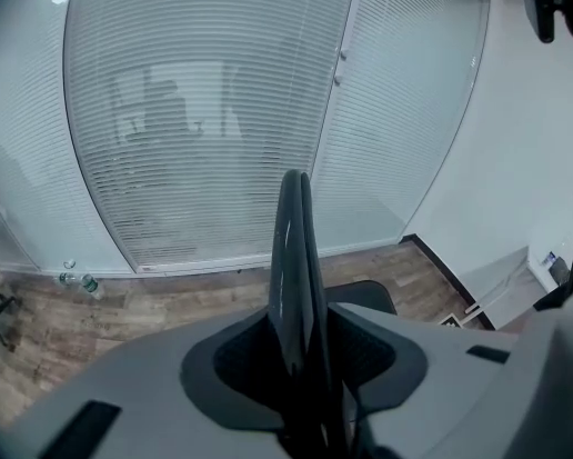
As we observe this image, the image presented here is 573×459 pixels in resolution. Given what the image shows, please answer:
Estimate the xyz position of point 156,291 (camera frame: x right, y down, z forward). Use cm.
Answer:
(-84.1, 39.9, 91.6)

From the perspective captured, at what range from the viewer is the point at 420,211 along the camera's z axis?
1378 millimetres

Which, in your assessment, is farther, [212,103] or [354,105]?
[354,105]

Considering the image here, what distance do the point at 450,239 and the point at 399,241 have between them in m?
0.561

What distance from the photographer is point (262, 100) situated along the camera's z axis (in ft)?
1.813

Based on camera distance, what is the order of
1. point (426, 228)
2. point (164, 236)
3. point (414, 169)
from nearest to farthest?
1. point (164, 236)
2. point (414, 169)
3. point (426, 228)

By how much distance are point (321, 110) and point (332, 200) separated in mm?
515

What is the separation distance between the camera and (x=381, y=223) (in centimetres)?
130.8

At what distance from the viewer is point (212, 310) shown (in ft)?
3.015

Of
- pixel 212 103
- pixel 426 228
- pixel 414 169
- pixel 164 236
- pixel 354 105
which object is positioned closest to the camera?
pixel 212 103

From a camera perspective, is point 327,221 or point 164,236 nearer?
point 164,236

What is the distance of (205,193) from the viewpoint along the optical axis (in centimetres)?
75.7

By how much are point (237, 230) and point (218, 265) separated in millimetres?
314

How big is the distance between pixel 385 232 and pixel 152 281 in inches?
75.41

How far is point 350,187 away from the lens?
94.7 cm

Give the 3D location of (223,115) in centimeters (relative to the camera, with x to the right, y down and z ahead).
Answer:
(-24.9, -43.7, 55.7)

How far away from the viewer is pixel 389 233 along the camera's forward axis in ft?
4.801

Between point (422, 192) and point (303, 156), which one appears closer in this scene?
point (303, 156)

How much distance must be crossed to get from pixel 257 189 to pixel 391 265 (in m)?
1.391

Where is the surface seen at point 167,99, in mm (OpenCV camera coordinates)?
(-452, -471, 459)

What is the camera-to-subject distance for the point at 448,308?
3.714 feet

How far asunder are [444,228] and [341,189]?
1367 millimetres

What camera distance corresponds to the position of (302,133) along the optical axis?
67.5cm
